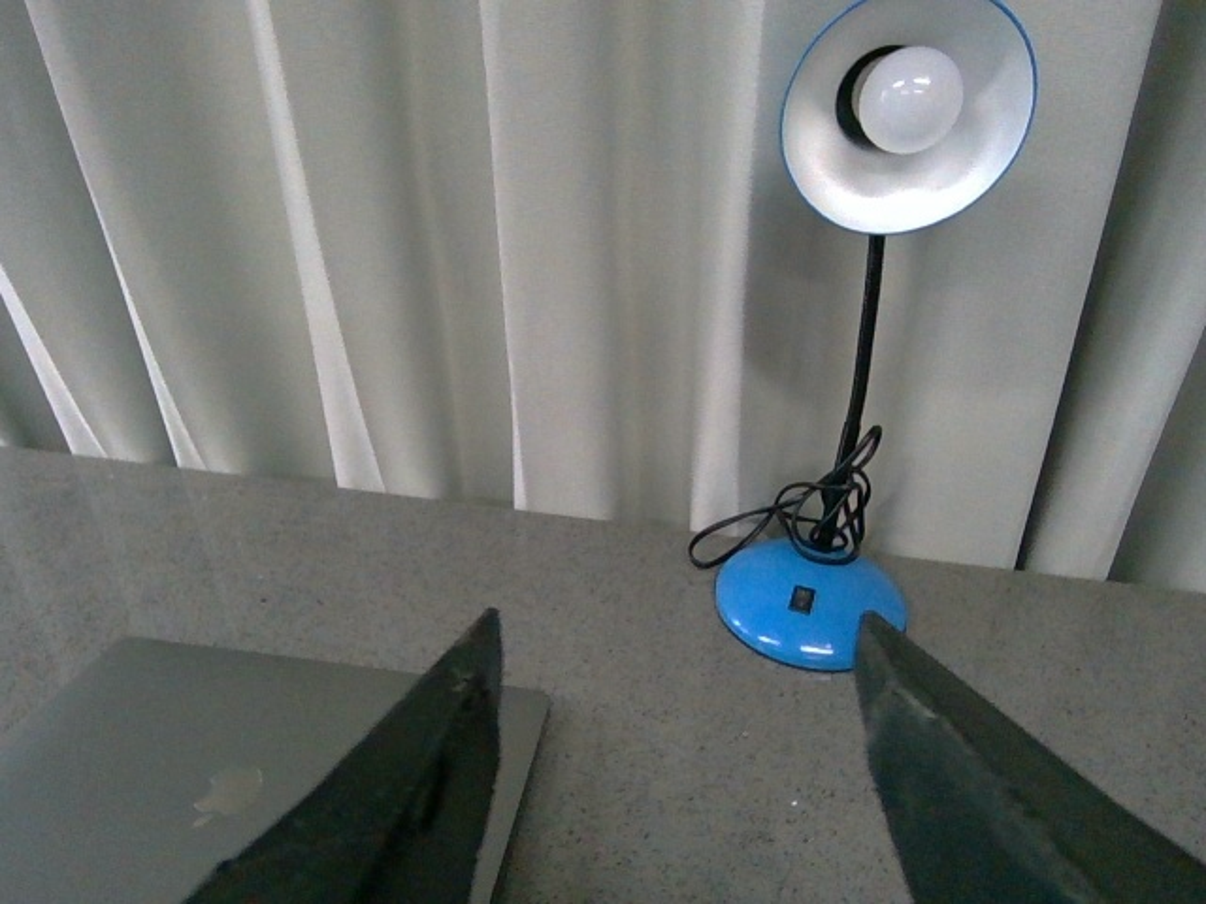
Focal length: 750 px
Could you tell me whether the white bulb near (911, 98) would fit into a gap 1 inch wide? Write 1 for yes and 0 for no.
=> 0
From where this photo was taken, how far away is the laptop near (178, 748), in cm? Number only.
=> 43.7
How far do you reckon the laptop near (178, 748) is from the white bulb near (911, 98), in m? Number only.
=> 0.531
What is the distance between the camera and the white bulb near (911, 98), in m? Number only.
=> 0.355
